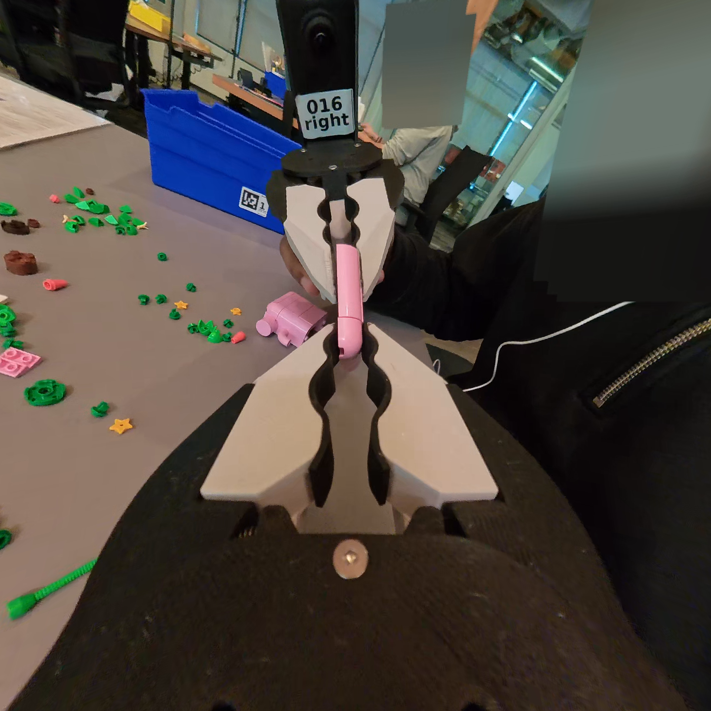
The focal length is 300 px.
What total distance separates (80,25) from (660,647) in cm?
257.1

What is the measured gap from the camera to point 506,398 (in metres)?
0.29

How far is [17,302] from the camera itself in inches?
7.93

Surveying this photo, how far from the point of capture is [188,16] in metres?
4.99

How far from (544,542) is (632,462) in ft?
0.62

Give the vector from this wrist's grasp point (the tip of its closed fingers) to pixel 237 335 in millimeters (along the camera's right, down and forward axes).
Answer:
(-102, -3, 106)

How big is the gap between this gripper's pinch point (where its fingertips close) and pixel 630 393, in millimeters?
188

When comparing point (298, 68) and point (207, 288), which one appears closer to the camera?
point (298, 68)

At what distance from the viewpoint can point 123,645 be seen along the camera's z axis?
41 mm

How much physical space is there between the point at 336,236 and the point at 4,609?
0.24 metres

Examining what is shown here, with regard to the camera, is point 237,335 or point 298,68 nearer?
point 298,68

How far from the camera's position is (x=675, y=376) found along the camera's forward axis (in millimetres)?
179

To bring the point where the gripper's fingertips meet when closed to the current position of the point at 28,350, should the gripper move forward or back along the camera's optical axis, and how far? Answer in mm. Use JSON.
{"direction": "forward", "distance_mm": 29}

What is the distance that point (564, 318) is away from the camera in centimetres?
25.6

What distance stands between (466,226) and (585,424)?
5.45 m

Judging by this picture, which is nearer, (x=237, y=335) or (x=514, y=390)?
(x=237, y=335)

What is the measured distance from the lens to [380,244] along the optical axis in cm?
15.7

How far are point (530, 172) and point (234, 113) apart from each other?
4718mm

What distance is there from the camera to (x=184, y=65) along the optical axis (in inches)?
137.65

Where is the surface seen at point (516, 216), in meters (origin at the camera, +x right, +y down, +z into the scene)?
(0.189, -0.163, 0.350)

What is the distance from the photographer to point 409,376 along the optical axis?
99mm

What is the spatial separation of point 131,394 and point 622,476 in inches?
12.34

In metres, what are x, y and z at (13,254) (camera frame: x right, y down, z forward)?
(-0.247, -0.073, 0.215)

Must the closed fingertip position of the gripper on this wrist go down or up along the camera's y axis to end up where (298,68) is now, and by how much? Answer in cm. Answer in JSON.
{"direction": "up", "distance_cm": 16.3}

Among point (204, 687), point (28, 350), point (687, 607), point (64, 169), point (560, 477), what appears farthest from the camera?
point (64, 169)

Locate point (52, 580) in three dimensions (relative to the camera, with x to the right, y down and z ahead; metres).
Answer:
(-0.122, 0.091, 0.120)

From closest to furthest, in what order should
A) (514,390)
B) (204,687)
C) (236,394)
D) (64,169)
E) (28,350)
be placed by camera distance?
(204,687) < (236,394) < (28,350) < (514,390) < (64,169)
